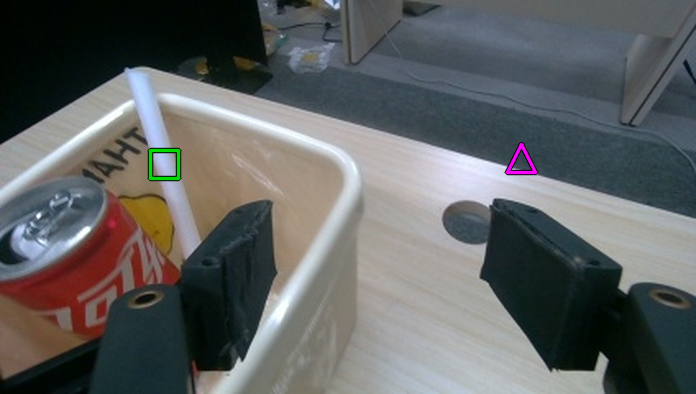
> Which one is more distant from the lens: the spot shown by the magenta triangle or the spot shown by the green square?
spot shown by the magenta triangle
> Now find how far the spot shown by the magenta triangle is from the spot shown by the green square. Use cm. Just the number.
129.8
